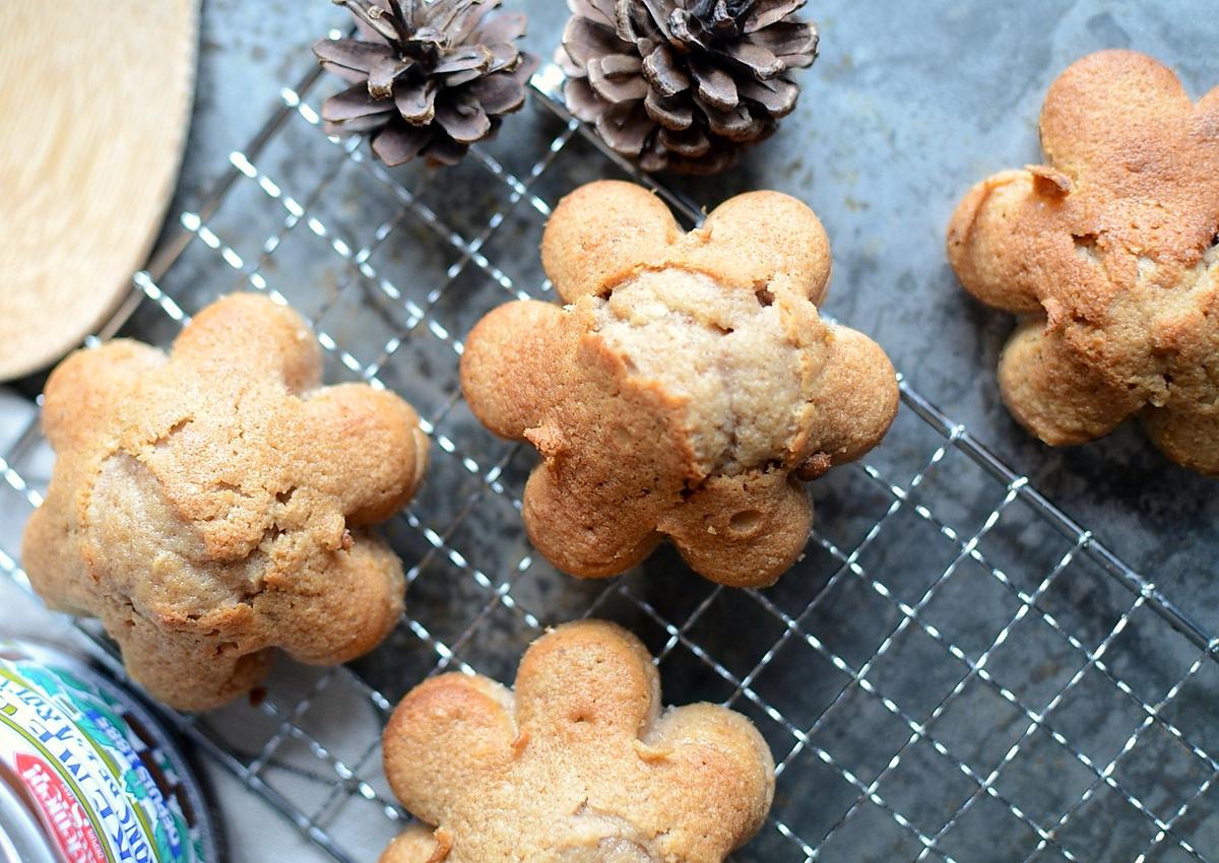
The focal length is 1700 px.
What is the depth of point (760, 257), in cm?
29.1
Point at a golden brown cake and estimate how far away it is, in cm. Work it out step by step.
Pixel: (677, 383)
Opposite edges: (461, 376), (896, 387)
Size in the image = √((896 − 461)² + (387 − 376)²) = 435 px
Actual size ≈ 7.4 cm
Depth = focal length × actual size ÷ size in the image = 1700 × 7.4 ÷ 435 = 28.9 cm
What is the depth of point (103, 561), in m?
0.29
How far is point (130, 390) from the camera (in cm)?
30.3
